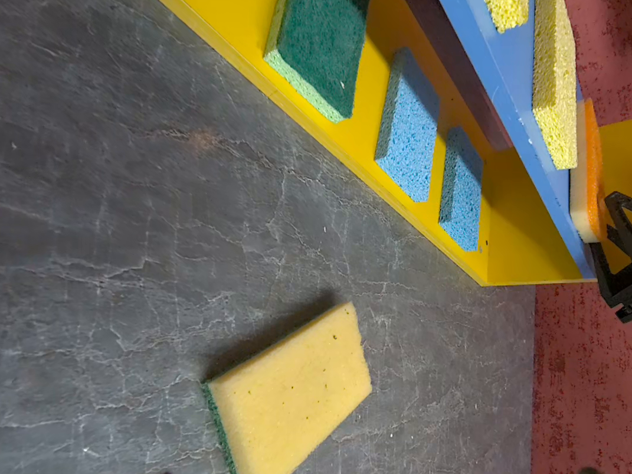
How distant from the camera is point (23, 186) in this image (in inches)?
7.27

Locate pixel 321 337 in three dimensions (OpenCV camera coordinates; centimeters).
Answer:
(0.5, 6.4, 26.8)

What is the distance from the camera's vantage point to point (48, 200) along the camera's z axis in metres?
0.19

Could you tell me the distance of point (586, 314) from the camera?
717 millimetres

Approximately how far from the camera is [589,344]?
69.2 cm

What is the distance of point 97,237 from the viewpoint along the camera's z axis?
201 millimetres

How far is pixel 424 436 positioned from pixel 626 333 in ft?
1.78

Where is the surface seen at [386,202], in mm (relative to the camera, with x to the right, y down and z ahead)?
(70, -30, 378)

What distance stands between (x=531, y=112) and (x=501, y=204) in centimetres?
31.0

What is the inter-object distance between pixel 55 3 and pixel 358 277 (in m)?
0.24

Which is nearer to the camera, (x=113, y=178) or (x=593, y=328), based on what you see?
(x=113, y=178)

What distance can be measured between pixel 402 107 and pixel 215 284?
0.23m

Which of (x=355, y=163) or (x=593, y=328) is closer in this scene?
(x=355, y=163)

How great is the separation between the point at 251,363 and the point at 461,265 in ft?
1.10

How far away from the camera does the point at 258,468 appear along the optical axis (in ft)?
0.72

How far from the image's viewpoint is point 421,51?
0.43 metres

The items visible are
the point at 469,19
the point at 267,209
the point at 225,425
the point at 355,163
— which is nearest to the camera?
the point at 469,19

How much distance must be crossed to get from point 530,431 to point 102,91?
2.479 feet

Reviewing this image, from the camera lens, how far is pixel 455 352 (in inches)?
18.07

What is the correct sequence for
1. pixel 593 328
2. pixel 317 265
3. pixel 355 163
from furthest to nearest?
pixel 593 328 → pixel 355 163 → pixel 317 265

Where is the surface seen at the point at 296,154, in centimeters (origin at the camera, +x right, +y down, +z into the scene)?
(-1.2, -5.5, 30.0)

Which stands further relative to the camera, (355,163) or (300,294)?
(355,163)

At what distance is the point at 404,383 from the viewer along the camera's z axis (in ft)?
1.22
